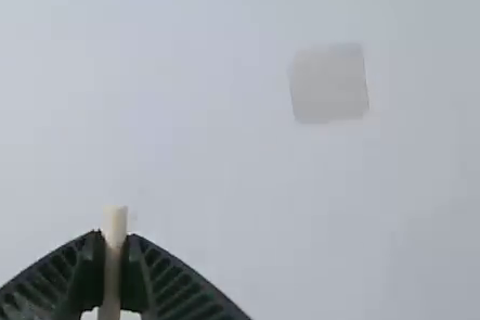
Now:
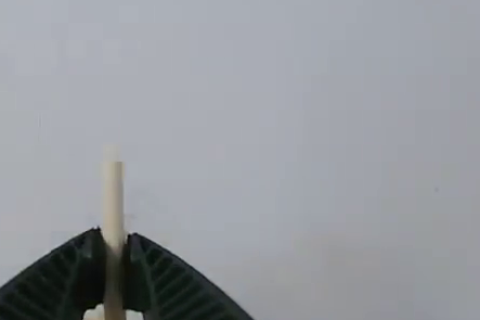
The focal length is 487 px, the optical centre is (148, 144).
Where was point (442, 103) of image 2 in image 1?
out of view
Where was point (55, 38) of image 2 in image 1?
[194, 234]
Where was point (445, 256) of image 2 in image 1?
out of view
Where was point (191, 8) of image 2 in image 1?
[296, 212]
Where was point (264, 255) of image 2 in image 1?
out of view
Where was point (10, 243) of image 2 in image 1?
out of view
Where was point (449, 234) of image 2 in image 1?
out of view
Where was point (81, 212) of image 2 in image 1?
out of view
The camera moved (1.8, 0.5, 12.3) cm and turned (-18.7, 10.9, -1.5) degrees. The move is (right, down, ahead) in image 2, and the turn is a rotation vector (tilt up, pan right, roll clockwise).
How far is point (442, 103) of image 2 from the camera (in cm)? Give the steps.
Match in image 1: out of view, so can't triangulate
Depth ≈ 29.2 cm
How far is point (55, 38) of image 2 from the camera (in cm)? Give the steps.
Match in image 1: (194, 234)
Lens distortion: small
With the camera's turn undone = (194, 234) rotated by (18.7, -10.9, 1.5) degrees = (100, 73)
Shift in x = 100 - 55 = 45 px
Pixels from centre = 100 - 148 = -48 px
Depth = (focal length * move right - pixels from centre * move ahead) / shift = (487 * 1.8 - (-48) * 12.3) / 45 = (876.6 - (-590.4)) / 45 = 1467 / 45 = 32.6 cm
